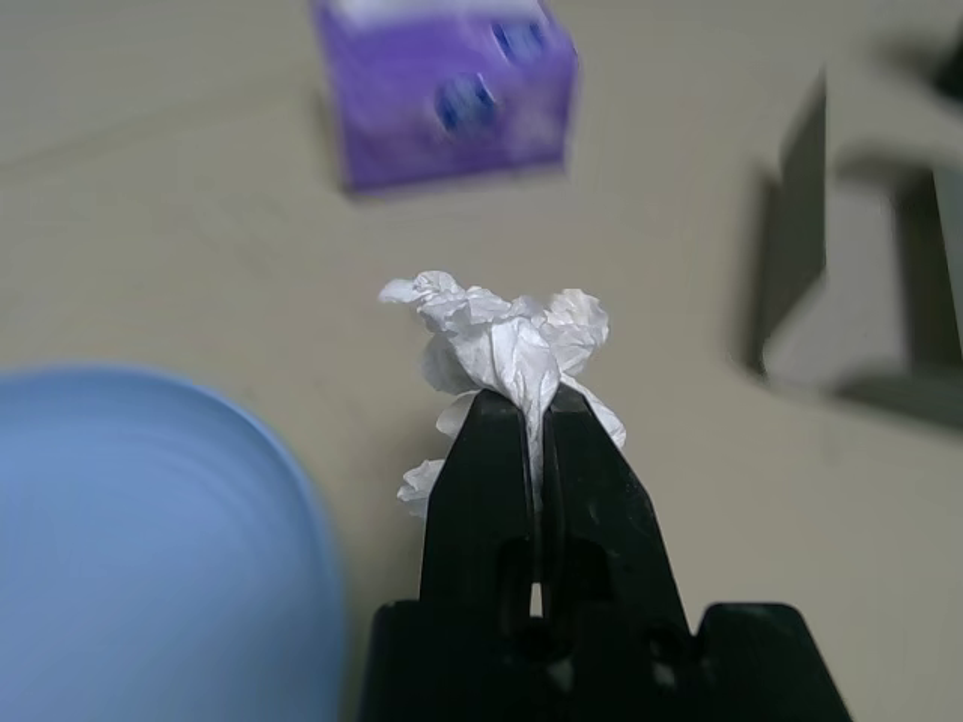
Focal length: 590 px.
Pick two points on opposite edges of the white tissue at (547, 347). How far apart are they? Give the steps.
Real size ≈ 3.7 cm
Endpoints: (449, 392), (607, 321)
Apparent size = √((607 - 449)² + (392 - 321)²) = 173 px
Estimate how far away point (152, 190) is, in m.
0.30
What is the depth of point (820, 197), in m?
0.23
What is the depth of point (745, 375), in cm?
23.1
